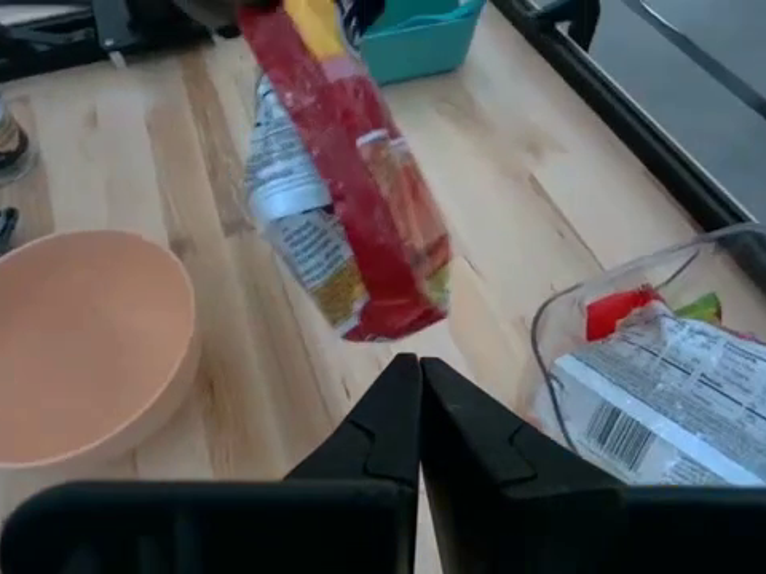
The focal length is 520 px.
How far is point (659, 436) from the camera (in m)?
0.23
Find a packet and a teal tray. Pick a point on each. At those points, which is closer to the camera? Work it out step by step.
Packet: at (342, 206), depth ≈ 12.5 cm
Teal tray: at (415, 45), depth ≈ 48.3 cm
Comparison: 12.5 < 48.3
Answer: packet
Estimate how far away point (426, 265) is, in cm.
12.9
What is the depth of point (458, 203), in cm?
43.0
